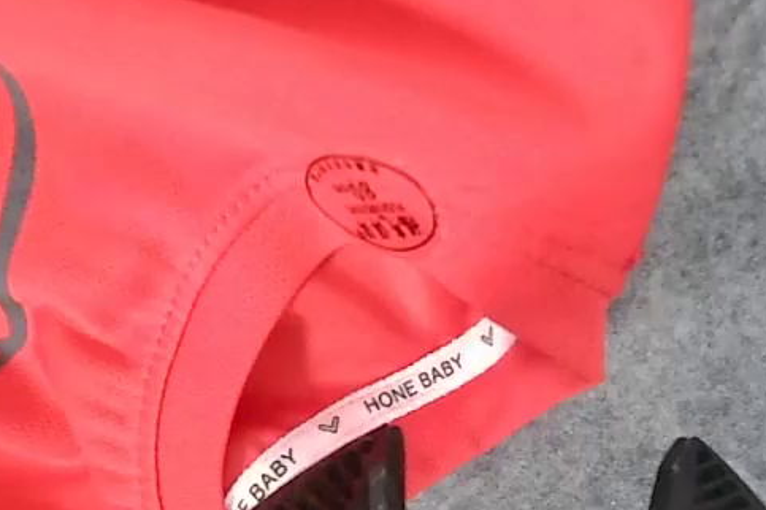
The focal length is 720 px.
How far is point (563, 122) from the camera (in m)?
0.129
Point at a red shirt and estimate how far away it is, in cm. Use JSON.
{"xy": [168, 129], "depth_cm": 14.1}
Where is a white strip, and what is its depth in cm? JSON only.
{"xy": [479, 349], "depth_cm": 16.0}
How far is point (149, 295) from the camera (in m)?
0.156
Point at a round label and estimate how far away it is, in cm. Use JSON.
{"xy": [362, 192], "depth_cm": 14.2}
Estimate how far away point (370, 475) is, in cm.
12.1
